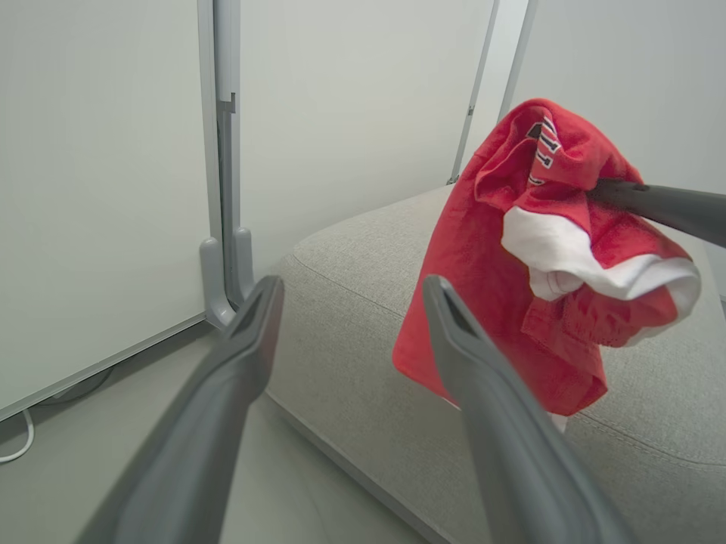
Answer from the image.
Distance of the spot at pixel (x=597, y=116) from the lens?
Roughly 115.2 cm
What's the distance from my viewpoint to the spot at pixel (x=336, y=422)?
Roughly 46.9 cm
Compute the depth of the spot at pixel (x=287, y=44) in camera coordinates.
Roughly 66.6 cm
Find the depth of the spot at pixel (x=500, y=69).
Roughly 128.0 cm
